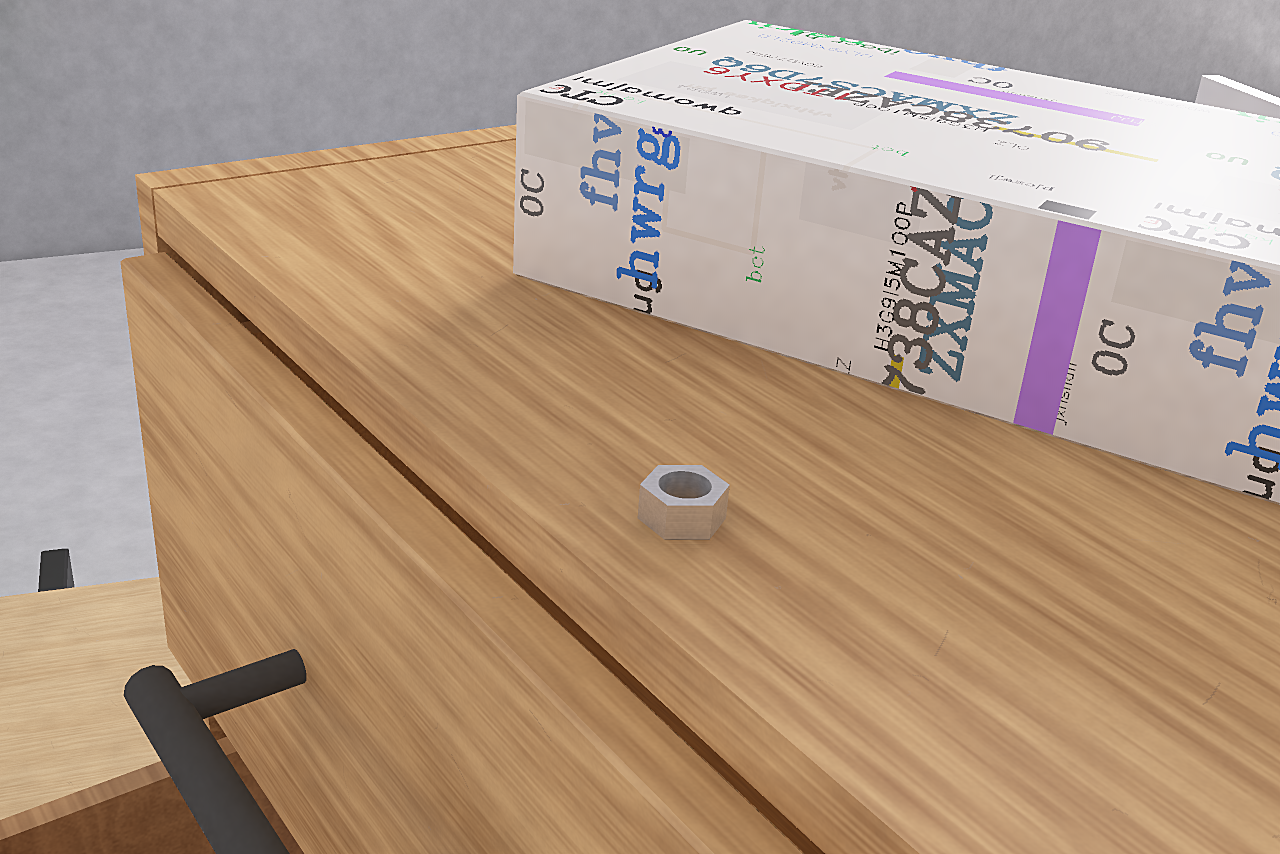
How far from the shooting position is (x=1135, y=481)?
9.72 inches

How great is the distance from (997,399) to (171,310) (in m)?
0.190

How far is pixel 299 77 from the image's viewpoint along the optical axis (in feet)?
12.023

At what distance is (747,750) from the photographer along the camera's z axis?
187mm

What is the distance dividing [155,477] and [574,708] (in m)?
0.206

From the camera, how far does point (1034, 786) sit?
0.571ft

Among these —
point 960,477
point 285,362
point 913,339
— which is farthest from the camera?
point 285,362

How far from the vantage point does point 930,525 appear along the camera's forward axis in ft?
0.751

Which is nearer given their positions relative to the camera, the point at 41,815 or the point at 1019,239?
the point at 1019,239

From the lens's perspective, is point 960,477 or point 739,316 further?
point 739,316

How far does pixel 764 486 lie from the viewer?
23.7 cm

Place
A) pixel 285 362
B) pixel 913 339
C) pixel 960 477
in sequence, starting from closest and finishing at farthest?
pixel 960 477, pixel 913 339, pixel 285 362

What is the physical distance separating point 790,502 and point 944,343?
0.054 metres

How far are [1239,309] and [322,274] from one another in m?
0.190

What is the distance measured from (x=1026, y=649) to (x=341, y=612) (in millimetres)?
137

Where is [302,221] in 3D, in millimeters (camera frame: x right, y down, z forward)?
(-83, -51, 336)

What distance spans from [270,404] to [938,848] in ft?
0.564

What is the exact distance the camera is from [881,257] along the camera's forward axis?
264 mm

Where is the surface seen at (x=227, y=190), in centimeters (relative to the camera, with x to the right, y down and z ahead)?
(-10.7, -6.1, 35.2)

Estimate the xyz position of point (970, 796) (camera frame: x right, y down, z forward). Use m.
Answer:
(0.042, 0.047, 0.172)

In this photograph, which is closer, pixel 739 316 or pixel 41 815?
pixel 739 316

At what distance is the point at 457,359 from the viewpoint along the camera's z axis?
0.273m

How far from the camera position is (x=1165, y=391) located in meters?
0.245
